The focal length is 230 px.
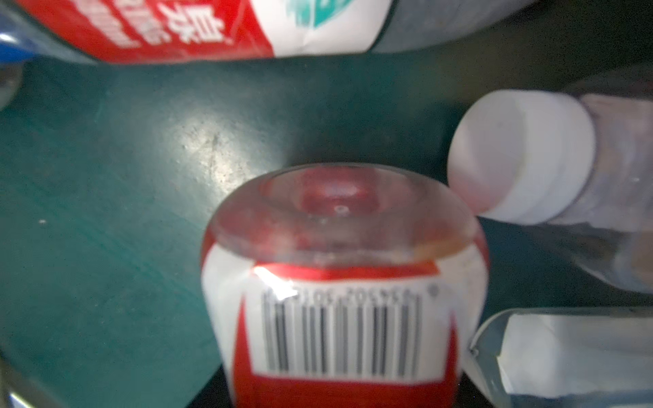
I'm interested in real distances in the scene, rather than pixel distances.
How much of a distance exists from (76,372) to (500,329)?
0.814ft

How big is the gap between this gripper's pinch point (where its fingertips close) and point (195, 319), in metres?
0.083

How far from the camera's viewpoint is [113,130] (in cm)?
10.1

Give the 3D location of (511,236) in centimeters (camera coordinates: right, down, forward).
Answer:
(8.9, 2.3, 11.1)

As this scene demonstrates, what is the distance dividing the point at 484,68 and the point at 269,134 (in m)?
0.092

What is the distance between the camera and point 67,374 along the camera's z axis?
0.141m

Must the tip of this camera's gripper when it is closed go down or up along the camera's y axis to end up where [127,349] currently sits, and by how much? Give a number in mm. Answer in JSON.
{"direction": "down", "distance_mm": 40}

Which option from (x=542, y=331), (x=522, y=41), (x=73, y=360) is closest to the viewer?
(x=522, y=41)

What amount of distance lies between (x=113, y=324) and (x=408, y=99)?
0.634 feet

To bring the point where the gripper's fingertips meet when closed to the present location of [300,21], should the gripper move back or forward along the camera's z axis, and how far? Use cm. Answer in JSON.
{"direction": "back", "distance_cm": 4.7}

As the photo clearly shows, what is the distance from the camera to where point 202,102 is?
0.097m

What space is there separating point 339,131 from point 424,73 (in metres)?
0.040

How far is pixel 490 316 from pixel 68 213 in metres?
0.219

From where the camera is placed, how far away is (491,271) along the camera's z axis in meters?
0.116

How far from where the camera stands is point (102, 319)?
129 millimetres

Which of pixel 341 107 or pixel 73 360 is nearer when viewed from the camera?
pixel 341 107

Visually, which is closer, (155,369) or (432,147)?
(432,147)

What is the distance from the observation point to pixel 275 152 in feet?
0.337

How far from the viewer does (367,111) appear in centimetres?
9.7

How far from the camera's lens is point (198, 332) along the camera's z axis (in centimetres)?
13.1

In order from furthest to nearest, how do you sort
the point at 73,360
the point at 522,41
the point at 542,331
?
the point at 73,360, the point at 542,331, the point at 522,41

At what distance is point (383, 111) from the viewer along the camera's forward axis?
0.319 ft

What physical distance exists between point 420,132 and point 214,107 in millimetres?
89

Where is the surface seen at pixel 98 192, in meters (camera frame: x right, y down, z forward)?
(-0.111, 0.003, 0.109)

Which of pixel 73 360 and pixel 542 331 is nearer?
pixel 542 331

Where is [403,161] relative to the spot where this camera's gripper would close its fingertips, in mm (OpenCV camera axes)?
(35, -61, 8)

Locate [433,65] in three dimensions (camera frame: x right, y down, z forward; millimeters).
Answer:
(42, -46, 92)
